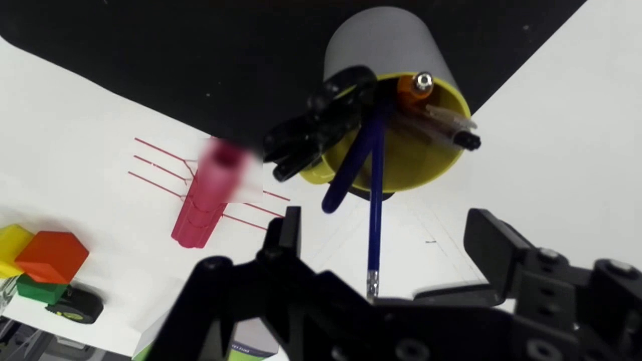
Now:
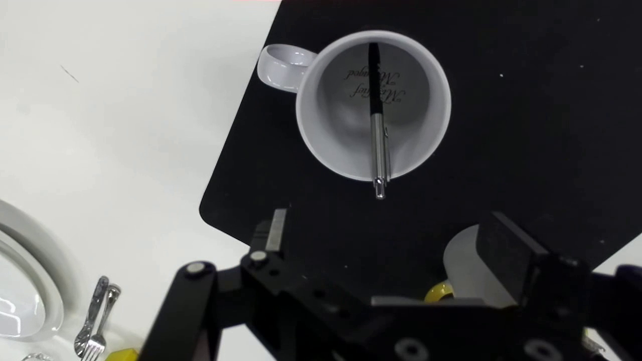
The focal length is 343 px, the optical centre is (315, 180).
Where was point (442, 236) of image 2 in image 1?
[318, 36]
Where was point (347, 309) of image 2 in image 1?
on the gripper
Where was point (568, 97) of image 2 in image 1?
out of view
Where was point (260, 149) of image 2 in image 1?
out of view
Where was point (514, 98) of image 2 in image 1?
out of view
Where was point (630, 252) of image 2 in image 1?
[559, 42]
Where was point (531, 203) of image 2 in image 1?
out of view
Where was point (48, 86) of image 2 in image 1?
out of view
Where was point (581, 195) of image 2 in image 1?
out of view
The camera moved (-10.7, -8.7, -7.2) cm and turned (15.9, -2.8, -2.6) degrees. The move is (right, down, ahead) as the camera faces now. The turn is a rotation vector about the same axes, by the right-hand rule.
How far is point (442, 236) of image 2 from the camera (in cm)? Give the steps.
Match in image 1: (318, 36)
Lens distortion: small
With the camera's turn undone = (318, 36) rotated by (-15.9, 2.8, 2.6) degrees = (338, 139)
Shift in x = 338 − 442 = -104 px
Pixels from centre = 338 − 315 = 23 px
Depth = (focal length × move right − pixels from centre × move ahead) / shift = (343 × (-10.7) − 23 × (-7.2)) / (-104) = (-3670.1 − (-165.6)) / (-104) = -3504.5 / (-104) = 33.7 cm
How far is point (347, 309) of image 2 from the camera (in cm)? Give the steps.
Match in image 1: it moves with the camera, so can't triangulate
Depth ≈ 8.6 cm
